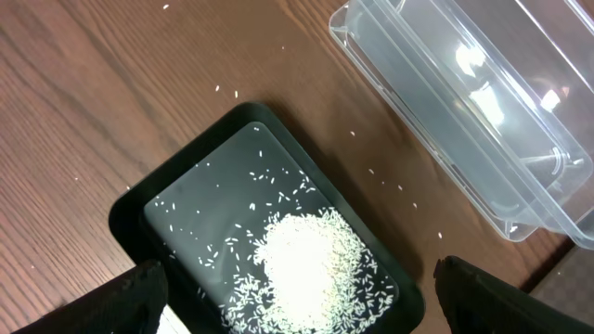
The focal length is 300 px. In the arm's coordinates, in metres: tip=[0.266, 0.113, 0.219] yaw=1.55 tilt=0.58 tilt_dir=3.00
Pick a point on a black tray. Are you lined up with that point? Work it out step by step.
Black tray: pixel (192, 182)
Spot straight below the gripper: (280, 223)
Error right in the image ≈ -0.095 m
Error up in the image ≈ 0.042 m
Image right, in the arm's axes = (cos(yaw), sin(yaw)) = (cos(1.55), sin(1.55)) = (0.021, 1.000)
Image up, in the arm's axes = (-sin(yaw), cos(yaw)) = (-1.000, 0.021)
Move = error right × image right + error up × image up = -0.095 × (0.021, 1.000) + 0.042 × (-1.000, 0.021) = (-0.044, -0.094) m
Goal = tip + move = (0.266, 0.113) + (-0.044, -0.094) = (0.222, 0.019) m
Length of the move = √((-0.044)² + (-0.094)²) = 0.104 m
Lined up (within 0.02 m)? 0.104 ≥ 0.02, so no
